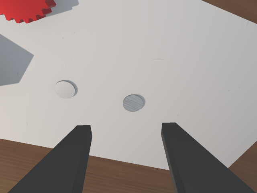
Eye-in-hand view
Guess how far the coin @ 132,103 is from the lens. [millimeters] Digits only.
186
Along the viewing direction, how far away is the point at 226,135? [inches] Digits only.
8.8
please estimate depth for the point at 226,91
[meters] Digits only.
0.184
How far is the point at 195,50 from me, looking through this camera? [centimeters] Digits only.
15.8
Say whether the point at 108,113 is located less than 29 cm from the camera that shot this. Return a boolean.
True
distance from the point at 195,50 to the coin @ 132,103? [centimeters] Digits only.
8.1
